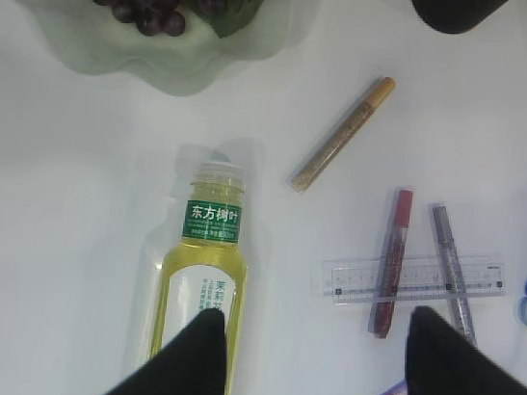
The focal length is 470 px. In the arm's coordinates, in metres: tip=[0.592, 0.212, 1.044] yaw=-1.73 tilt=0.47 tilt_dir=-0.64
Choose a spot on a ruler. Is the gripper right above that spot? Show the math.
Ruler: at (414, 279)
Where the gripper would land: (240, 273)
Gap right in the image ~ 0.157 m
Gap up in the image ~ -0.010 m
Image right, in the arm's axes = (cos(yaw), sin(yaw)) = (cos(-1.73), sin(-1.73)) = (-0.159, -0.987)
Image up, in the arm's axes = (-sin(yaw), cos(yaw)) = (0.987, -0.159)
Move = gap right * image right + gap up * image up = 0.157 * (-0.159, -0.987) + (-0.010) * (0.987, -0.159) = (-0.035, -0.153) m
Goal = tip + move = (0.592, 0.212) + (-0.035, -0.153) = (0.557, 0.059) m
Length of the move = sqrt((-0.035)**2 + (-0.153)**2) = 0.157 m
Lined up (within 0.02 m)? 0.157 >= 0.02, so no
